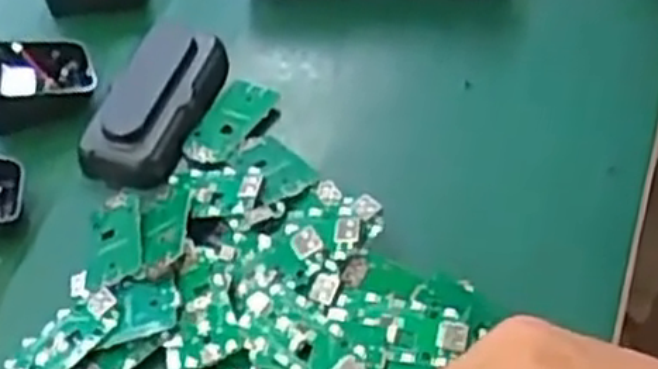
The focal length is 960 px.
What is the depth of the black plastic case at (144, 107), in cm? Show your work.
Endpoints: (199, 32), (105, 186)
Real size ≈ 10.0 cm
Size in the image = √((199 − 105)² + (186 − 32)²) = 180 px
Distance from the camera = focal length × real size ÷ size in the image = 960 × 10.0 ÷ 180 = 53.3 cm
